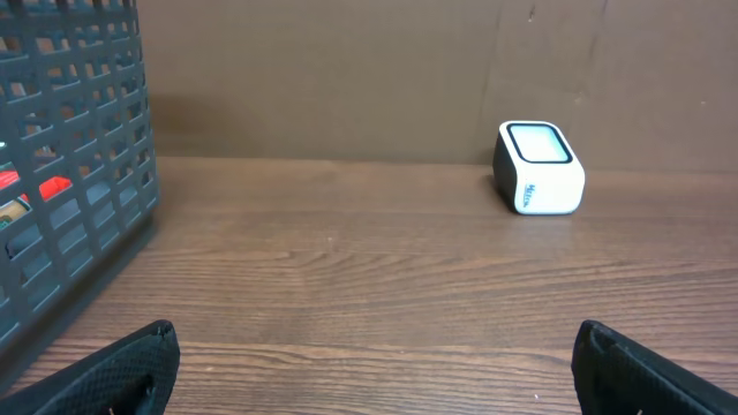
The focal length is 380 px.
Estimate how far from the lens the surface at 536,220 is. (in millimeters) Approximately 476 millimetres
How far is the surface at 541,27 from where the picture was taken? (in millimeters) Approximately 527 millimetres
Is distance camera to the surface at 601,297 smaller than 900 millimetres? Yep
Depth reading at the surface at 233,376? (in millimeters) Approximately 274 millimetres
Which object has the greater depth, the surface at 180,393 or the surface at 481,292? The surface at 481,292
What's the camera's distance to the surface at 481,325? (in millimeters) Approximately 324 millimetres
